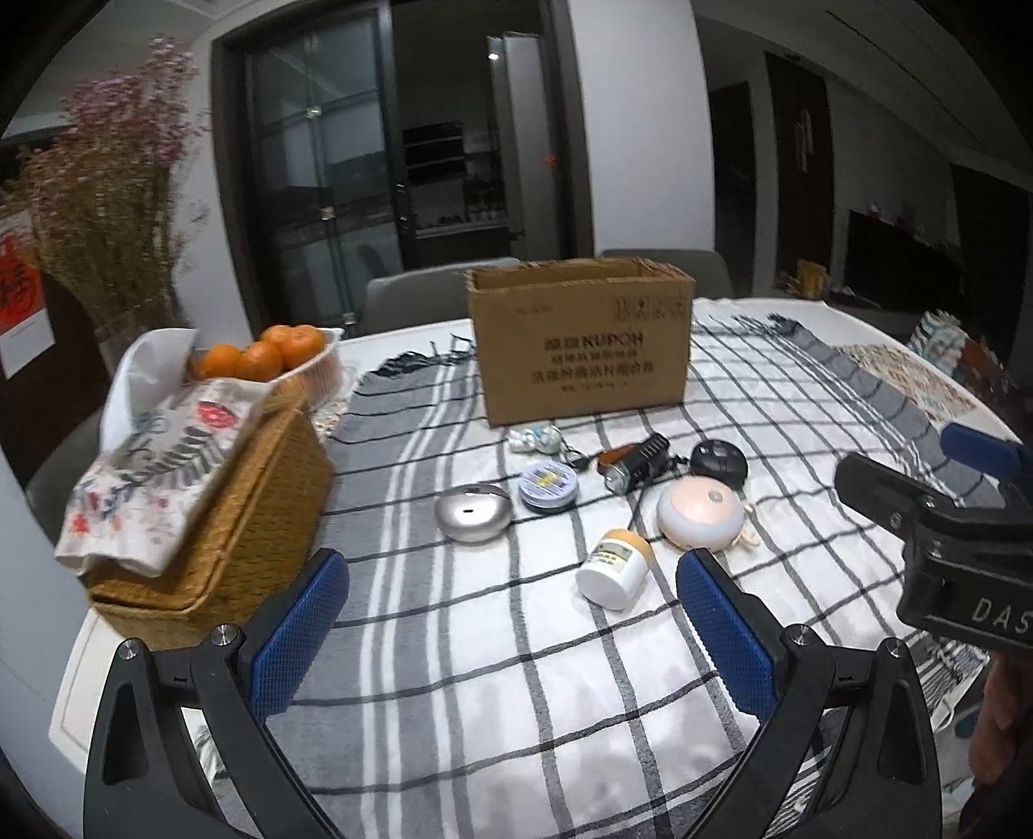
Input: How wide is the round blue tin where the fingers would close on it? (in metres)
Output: About 0.051 m.
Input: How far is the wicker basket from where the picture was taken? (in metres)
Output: About 0.209 m.
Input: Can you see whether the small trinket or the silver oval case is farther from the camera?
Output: The small trinket.
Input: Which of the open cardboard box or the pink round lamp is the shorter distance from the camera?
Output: The pink round lamp.
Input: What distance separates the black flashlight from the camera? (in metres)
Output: About 0.322 m.
